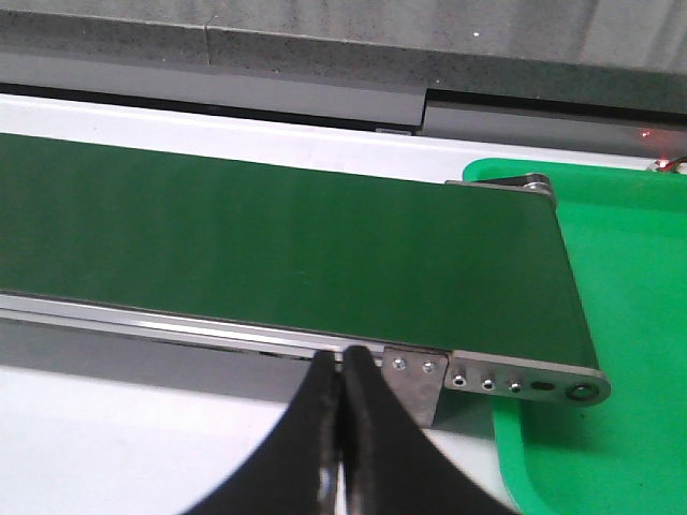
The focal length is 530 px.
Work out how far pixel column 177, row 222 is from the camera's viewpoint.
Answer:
336 mm.
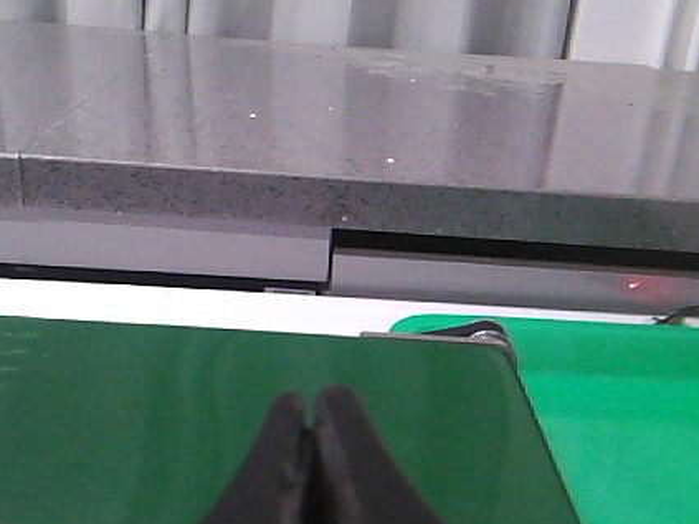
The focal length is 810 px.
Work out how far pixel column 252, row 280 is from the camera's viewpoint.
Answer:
602 mm.
